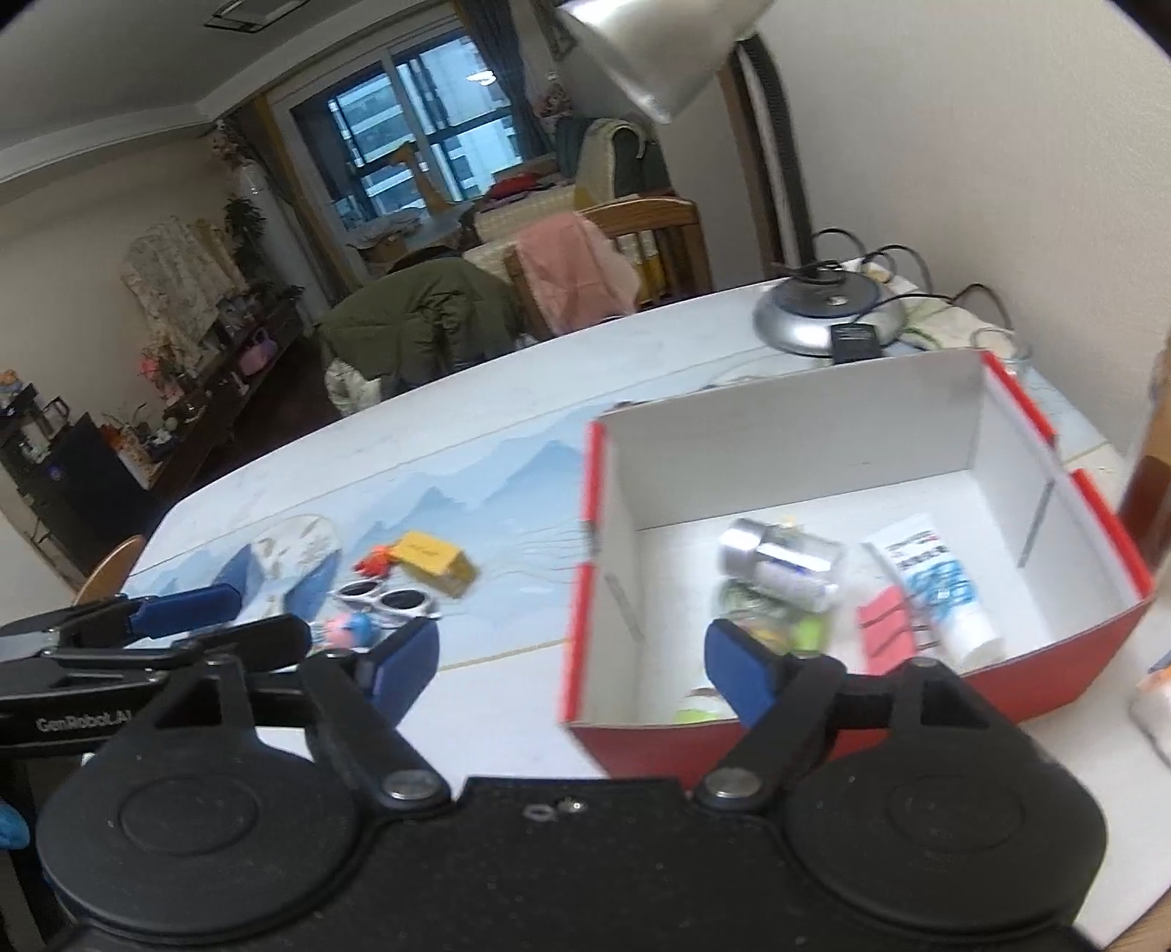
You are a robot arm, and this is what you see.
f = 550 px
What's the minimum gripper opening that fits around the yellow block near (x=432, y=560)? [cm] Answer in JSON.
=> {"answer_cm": 3.7}
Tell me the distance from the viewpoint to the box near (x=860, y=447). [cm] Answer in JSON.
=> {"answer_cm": 34.5}
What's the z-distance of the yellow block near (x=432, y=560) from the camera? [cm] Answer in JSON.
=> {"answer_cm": 42.6}
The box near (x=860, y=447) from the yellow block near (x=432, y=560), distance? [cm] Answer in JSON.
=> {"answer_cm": 33.5}
